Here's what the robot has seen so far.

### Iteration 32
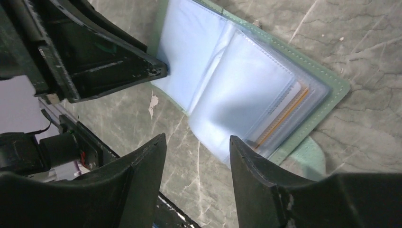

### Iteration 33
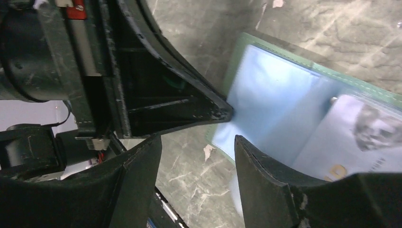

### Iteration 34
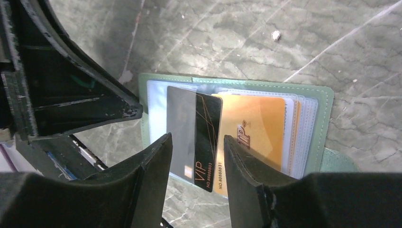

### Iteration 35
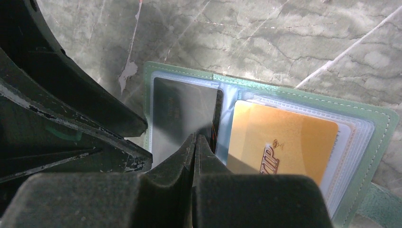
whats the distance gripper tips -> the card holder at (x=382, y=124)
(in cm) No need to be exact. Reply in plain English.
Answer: Approximately 11cm.
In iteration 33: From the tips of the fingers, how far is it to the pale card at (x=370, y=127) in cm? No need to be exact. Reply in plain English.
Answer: approx 11cm
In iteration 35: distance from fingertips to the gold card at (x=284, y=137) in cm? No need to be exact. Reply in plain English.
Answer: Distance is 6cm.
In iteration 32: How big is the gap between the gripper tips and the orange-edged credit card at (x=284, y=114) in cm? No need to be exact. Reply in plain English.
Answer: The fingertips are 6cm from the orange-edged credit card at (x=284, y=114).
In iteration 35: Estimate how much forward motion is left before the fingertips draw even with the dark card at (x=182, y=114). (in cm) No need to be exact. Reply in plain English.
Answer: Approx. 2cm.
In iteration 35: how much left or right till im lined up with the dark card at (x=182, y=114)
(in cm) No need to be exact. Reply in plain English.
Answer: Just about 1cm to the left.
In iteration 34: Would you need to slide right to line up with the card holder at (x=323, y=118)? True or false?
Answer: true
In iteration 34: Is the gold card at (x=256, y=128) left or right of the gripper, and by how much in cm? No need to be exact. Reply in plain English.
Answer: Close to 4cm to the right.
